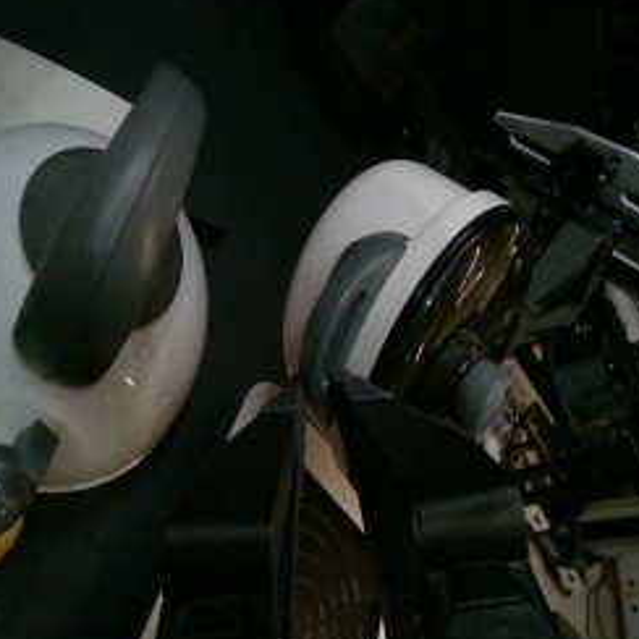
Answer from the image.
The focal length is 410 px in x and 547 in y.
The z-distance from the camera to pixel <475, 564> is 7.1 centimetres.
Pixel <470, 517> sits 7.1 centimetres from the camera.
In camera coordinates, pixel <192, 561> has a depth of 6.9 centimetres.
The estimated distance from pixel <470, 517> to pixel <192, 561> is 4.8 centimetres.
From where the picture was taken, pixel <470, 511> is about 7.1 centimetres away.
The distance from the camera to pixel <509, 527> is 7.1 centimetres.
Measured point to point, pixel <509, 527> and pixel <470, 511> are 0.7 centimetres apart.
